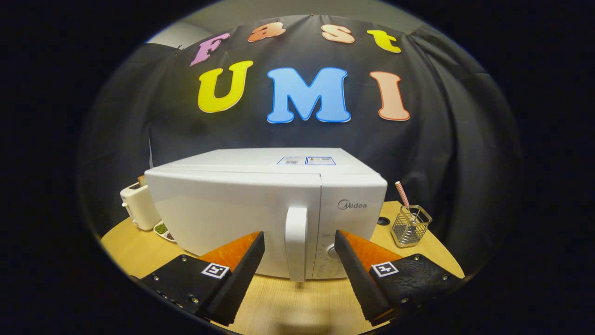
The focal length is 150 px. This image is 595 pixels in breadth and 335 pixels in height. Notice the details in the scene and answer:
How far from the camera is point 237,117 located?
576 mm

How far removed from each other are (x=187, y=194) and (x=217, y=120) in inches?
22.45

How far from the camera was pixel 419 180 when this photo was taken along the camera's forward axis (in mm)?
529

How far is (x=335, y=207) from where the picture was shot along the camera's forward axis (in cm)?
14.4

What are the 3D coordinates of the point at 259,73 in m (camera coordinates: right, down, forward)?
(-0.189, -0.513, 0.519)

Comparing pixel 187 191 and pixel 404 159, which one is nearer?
pixel 187 191

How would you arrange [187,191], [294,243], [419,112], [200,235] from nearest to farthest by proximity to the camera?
1. [294,243]
2. [187,191]
3. [200,235]
4. [419,112]

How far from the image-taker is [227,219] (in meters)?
0.160

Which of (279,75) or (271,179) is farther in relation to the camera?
(279,75)

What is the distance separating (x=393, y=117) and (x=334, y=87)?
288 millimetres

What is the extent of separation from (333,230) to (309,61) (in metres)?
0.727

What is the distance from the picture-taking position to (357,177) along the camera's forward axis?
141 mm

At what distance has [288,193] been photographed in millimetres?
143

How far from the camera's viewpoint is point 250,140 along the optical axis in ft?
1.975

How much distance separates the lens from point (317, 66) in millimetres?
502

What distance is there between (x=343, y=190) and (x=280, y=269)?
17.9 centimetres

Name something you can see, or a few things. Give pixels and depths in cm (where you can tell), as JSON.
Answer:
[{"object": "round wooden table", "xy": [288, 302]}, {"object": "closed-door microwave", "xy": [265, 209], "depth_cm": 15.1}]

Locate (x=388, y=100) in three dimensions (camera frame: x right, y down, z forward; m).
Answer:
(0.372, -0.359, 0.502)
